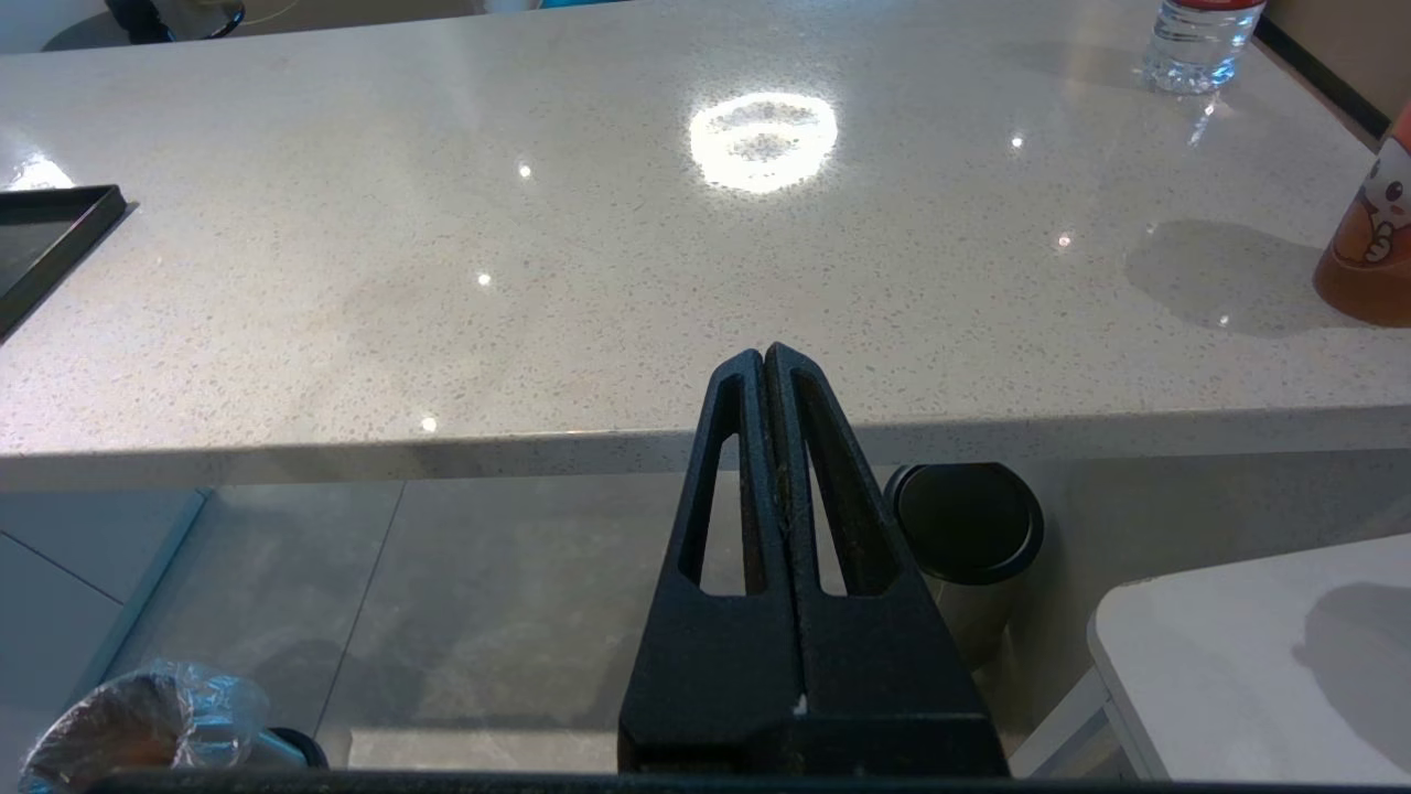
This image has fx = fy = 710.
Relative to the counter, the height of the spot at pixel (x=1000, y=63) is 0.0cm.
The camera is 28.8cm above the counter.
